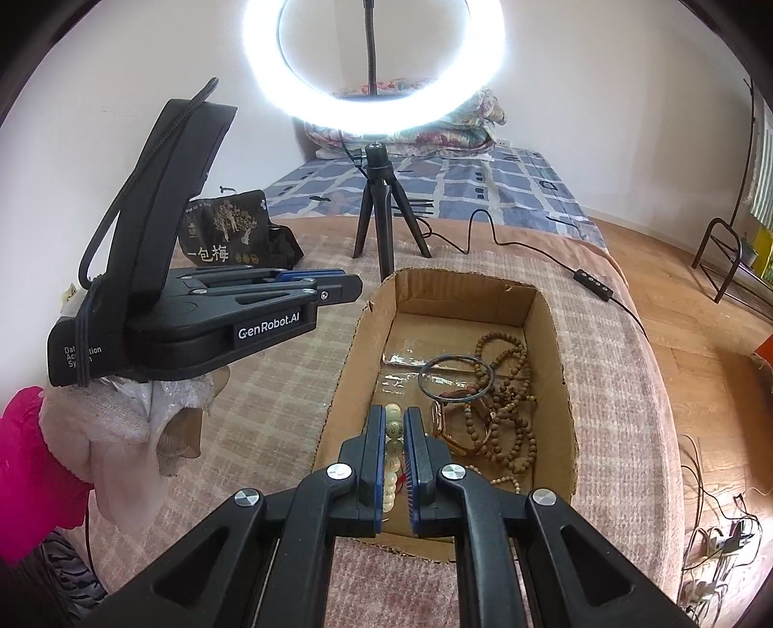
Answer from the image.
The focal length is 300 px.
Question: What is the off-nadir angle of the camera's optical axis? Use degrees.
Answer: 47

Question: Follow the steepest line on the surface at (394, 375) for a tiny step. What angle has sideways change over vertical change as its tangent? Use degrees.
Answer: 86

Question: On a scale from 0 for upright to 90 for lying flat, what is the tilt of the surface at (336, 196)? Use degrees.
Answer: 90

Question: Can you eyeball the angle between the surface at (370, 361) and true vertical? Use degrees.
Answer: 11

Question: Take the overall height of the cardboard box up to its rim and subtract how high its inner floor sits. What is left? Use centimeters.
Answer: 5.4

